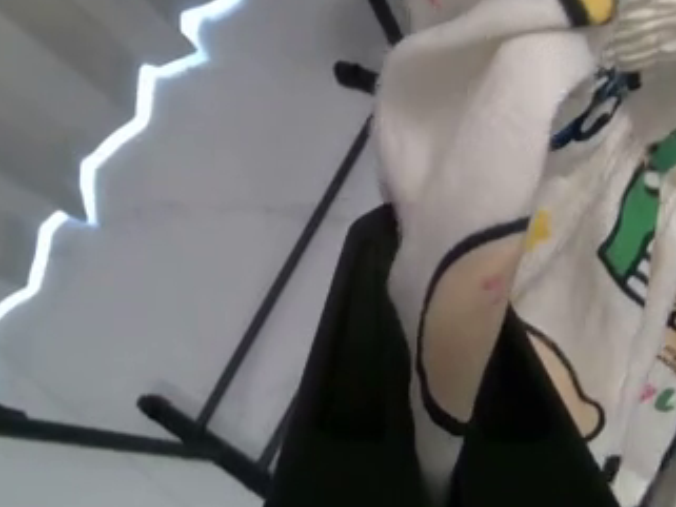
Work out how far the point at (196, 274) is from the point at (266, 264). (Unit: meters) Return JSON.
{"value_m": 0.15}
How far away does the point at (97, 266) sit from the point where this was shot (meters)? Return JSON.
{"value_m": 1.42}
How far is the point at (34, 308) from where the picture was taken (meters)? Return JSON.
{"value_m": 1.44}
